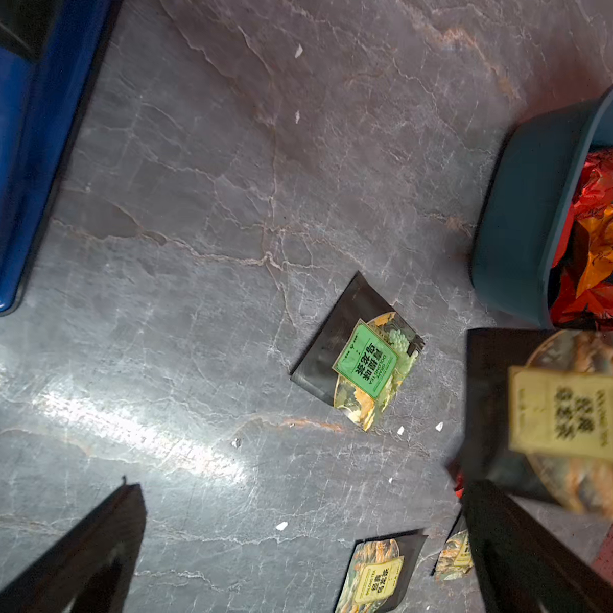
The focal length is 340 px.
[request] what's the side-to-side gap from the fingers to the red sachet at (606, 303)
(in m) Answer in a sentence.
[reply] Seen from the wrist camera, the red sachet at (606, 303) is offset from the fingertips by 0.283 metres right.
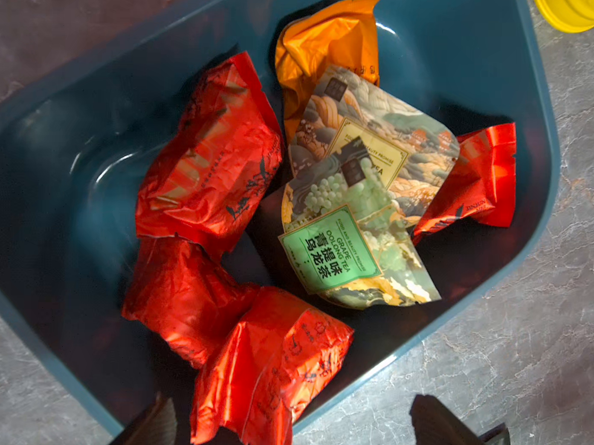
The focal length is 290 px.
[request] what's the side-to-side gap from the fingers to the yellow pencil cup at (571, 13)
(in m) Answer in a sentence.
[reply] Seen from the wrist camera, the yellow pencil cup at (571, 13) is offset from the fingertips by 0.189 metres right.
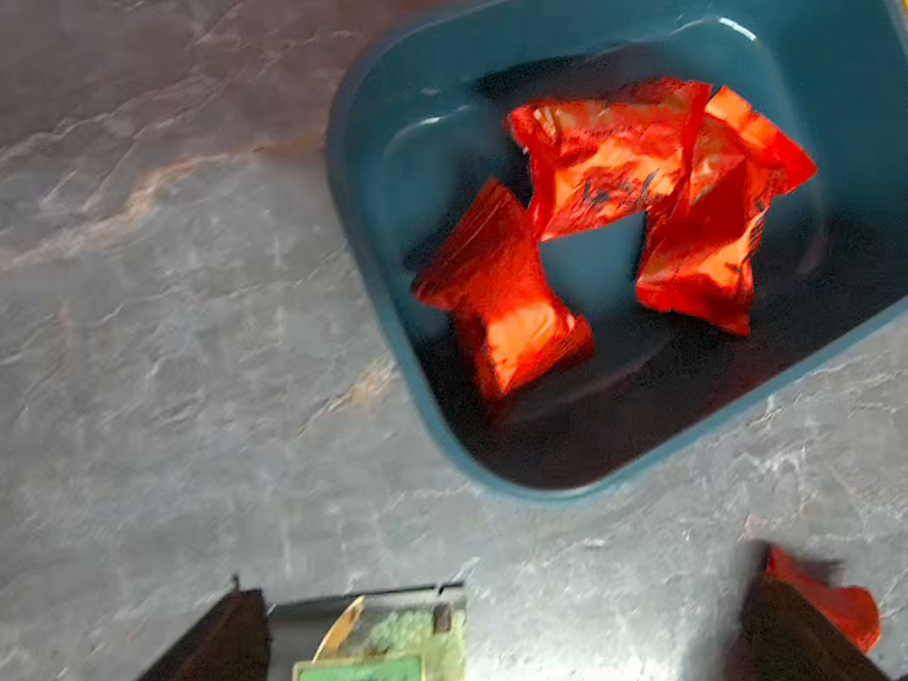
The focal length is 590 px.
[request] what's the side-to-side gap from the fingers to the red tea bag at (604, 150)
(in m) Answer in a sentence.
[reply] Seen from the wrist camera, the red tea bag at (604, 150) is offset from the fingertips by 0.038 metres right.
